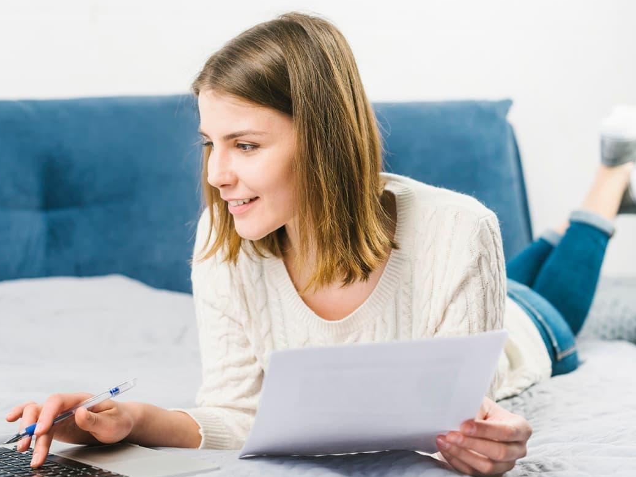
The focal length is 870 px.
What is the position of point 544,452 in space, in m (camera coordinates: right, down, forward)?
(0.28, 0.26, 1.08)

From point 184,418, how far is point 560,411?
59 centimetres

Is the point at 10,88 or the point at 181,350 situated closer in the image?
the point at 181,350

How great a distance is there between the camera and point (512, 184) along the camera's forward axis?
2.37 meters

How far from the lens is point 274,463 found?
88 cm

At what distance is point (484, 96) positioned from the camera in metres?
2.72

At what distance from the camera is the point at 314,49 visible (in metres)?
1.10

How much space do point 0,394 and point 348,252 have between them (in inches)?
23.6

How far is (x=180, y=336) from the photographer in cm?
182

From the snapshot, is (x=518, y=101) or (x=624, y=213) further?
(x=518, y=101)

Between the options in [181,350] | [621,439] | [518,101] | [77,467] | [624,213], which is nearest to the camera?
[77,467]

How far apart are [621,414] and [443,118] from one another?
4.04 ft

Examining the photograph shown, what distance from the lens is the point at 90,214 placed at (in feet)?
6.98

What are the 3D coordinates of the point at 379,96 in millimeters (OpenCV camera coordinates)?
(186, -431, 2656)

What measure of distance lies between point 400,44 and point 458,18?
0.66 feet

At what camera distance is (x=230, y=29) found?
251cm

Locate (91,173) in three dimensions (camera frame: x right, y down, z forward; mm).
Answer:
(-555, -158, 2124)

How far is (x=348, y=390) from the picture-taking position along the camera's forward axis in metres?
0.79

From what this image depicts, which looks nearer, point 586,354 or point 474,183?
point 586,354

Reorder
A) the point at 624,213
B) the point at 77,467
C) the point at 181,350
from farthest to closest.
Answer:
the point at 624,213 → the point at 181,350 → the point at 77,467

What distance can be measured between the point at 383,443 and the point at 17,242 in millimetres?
1392

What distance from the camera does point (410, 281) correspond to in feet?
3.87

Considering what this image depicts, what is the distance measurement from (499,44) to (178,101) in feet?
3.53
